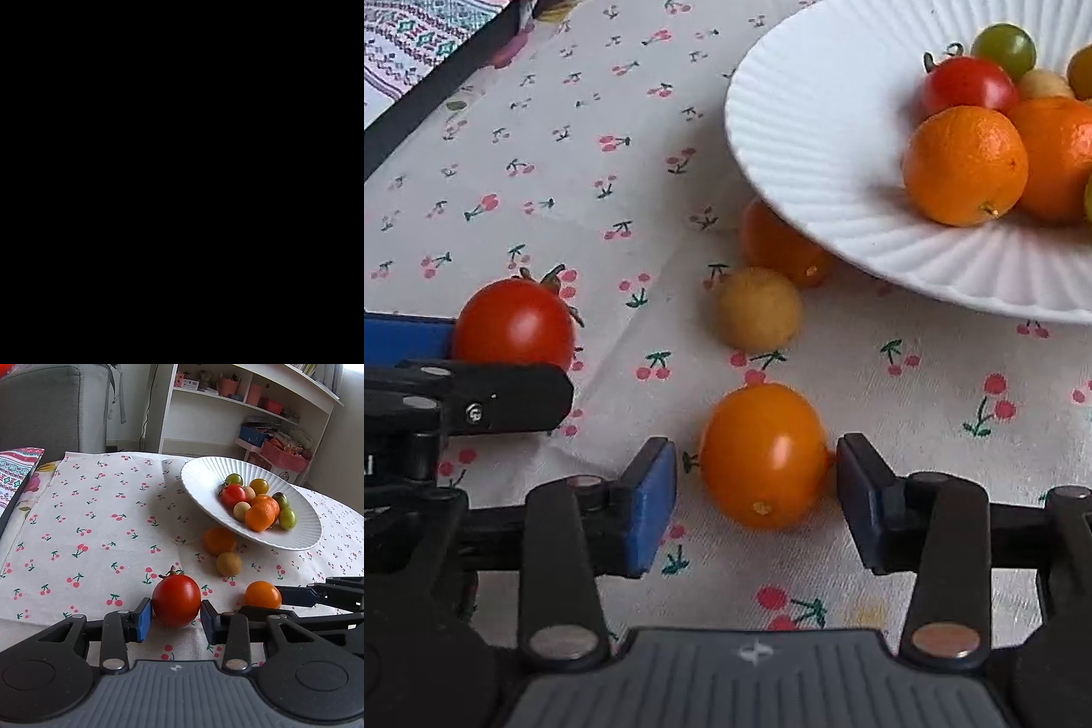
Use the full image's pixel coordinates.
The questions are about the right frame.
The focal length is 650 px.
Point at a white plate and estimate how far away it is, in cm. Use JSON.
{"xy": [827, 128], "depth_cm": 22.6}
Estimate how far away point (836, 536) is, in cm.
15.5
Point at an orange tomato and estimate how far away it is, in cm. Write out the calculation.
Pixel: (764, 455)
Endpoints: (748, 385), (780, 531)
Size in the image = √((780 − 748)² + (531 − 385)²) = 149 px
Physical size ≈ 3.3 cm
Distance from the camera = focal length × physical size / size in the image = 650 × 3.3 / 149 = 14.4 cm
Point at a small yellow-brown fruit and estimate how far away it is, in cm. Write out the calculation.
Pixel: (759, 309)
Endpoints: (712, 311), (802, 311)
Size in the image = 802 − 712 = 90 px
Physical size ≈ 2.6 cm
Distance from the camera = focal length × physical size / size in the image = 650 × 2.6 / 90 = 18.8 cm
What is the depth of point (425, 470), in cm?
10.8
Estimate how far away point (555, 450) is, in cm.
18.5
